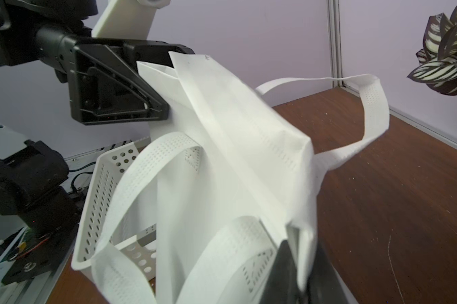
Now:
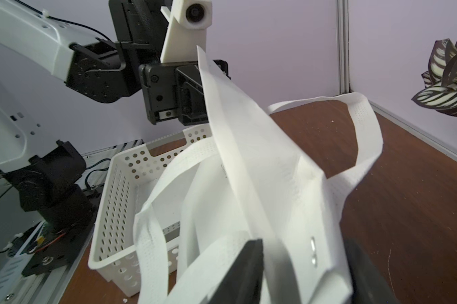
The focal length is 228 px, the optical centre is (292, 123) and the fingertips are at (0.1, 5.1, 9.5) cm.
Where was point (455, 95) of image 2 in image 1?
[452, 68]
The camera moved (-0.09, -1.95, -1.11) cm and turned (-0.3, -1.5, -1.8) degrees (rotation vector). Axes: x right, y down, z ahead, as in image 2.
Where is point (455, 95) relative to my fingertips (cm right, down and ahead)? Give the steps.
Match in image 1: (452, 68)
Lens distortion: small, but non-square pixels can throw off triangulation
Depth by eye ≈ 22.1 cm
Right of the camera = (x - centre x) * depth / focal length = (455 - 292) * 22.1 / 228 = 15.8 cm
Down from the camera = (y - centre y) * depth / focal length = (95 - 123) * 22.1 / 228 = -2.7 cm
Offset = (right, down, depth) - fingertips = (15.8, -2.7, 22.1) - (0.1, 5.1, 9.5) = (15.7, -7.8, 12.6) cm
If I closed now, would that point be between the fingertips? no
